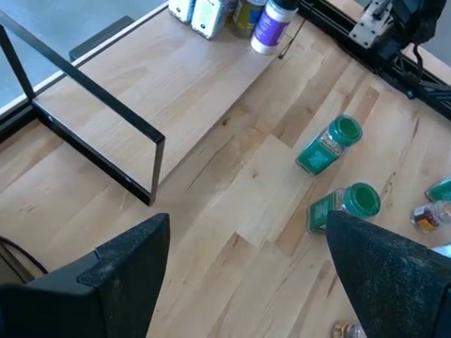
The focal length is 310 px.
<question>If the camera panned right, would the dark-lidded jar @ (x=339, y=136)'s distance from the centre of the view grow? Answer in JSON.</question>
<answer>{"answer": "no"}</answer>
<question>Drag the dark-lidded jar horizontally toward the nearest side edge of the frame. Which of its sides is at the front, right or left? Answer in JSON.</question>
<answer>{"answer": "right"}</answer>
